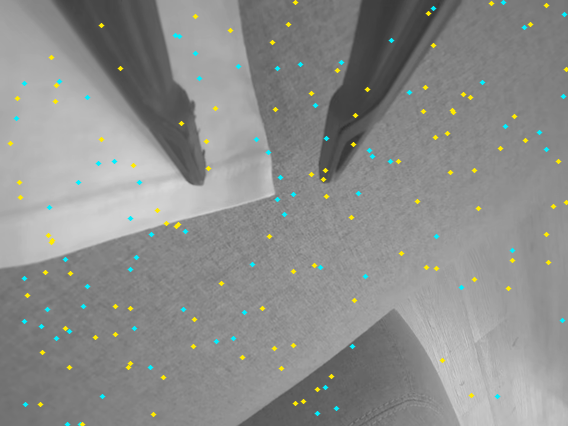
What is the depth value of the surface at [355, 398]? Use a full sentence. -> The surface at [355, 398] has a depth from the camera of 29.1 centimetres.
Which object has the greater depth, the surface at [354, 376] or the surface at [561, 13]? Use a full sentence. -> Comparing how far the surface at [354, 376] and the surface at [561, 13] are from the camera, the farther is the surface at [354, 376].
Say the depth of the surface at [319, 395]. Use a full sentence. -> From the lens, the surface at [319, 395] is about 29.3 centimetres away.
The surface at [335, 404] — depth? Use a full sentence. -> In camera coordinates, the surface at [335, 404] has a depth of 28.7 centimetres.
